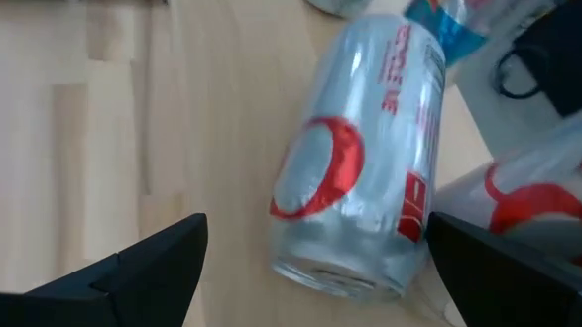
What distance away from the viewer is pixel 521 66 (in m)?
1.908

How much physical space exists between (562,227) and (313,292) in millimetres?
101

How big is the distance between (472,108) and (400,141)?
1816 millimetres

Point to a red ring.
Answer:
(347, 168)

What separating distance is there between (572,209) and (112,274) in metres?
0.113

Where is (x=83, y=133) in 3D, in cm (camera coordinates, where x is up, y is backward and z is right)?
(2.9, -30.1, -19.6)

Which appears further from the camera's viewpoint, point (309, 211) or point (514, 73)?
point (514, 73)

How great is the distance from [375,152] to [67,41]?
0.369m

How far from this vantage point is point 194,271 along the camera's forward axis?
0.094m

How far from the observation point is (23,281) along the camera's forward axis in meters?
0.242

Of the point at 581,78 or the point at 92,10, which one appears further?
the point at 581,78

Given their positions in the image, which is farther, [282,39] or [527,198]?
[282,39]

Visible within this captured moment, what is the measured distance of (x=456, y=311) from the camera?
145mm

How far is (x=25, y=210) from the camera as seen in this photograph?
26.2 cm

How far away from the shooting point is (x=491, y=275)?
0.077m

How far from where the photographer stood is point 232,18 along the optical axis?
8.36 inches

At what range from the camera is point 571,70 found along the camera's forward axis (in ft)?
5.631

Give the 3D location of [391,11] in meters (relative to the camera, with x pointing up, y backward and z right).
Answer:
(0.121, -0.258, 0.080)
